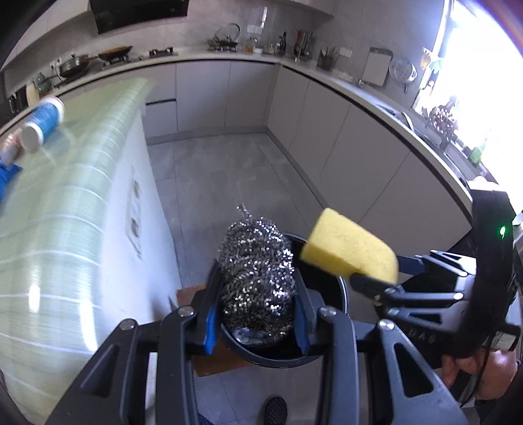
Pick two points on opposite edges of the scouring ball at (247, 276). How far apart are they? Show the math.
Actual size ~ 3.8 cm
Edge pixels: (222, 278), (293, 273)
Apparent size = sqrt((293 - 222)**2 + (278 - 273)**2) = 71 px
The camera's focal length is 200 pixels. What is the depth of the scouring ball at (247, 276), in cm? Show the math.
Distance from the camera = focal length * actual size / apparent size = 200 * 3.8 / 71 = 10.7 cm
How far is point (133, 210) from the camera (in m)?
0.339
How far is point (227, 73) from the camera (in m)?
1.264
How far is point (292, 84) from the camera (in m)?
1.259
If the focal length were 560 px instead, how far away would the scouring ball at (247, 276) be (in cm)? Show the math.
Distance from the camera = focal length * actual size / apparent size = 560 * 3.8 / 71 = 30.0 cm
